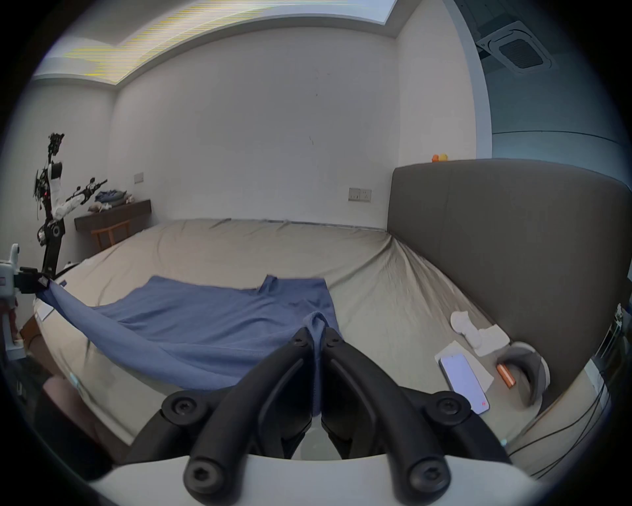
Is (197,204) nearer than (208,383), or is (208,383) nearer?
(208,383)

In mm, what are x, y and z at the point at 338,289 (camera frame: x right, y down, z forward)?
(73, 113, 578)

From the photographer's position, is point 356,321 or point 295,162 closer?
point 356,321

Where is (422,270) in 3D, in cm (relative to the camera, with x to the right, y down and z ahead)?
(46.7, 7.3, 73.6)

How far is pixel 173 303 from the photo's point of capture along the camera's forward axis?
0.434m

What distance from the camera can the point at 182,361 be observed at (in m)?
0.252

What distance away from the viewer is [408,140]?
42.03 inches

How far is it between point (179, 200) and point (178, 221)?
0.645 ft

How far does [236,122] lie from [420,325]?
1684 mm

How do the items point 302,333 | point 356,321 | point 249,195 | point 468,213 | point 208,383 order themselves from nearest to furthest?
point 302,333, point 208,383, point 356,321, point 468,213, point 249,195

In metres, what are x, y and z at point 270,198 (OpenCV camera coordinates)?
(-0.353, -0.431, 1.390)

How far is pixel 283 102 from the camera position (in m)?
1.109

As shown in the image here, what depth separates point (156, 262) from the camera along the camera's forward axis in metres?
0.653

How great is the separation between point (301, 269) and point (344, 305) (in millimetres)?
249

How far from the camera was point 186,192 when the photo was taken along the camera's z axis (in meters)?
1.349

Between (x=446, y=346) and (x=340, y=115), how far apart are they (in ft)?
4.923

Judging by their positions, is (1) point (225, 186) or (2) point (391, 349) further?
(1) point (225, 186)

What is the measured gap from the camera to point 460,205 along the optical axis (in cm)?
57.0

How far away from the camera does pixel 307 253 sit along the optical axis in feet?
2.821

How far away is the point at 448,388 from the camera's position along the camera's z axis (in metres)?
0.242

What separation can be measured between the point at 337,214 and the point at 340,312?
3.508ft

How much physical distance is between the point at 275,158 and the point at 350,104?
72.0 centimetres

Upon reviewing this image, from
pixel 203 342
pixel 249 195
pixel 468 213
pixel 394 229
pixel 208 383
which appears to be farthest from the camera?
pixel 249 195
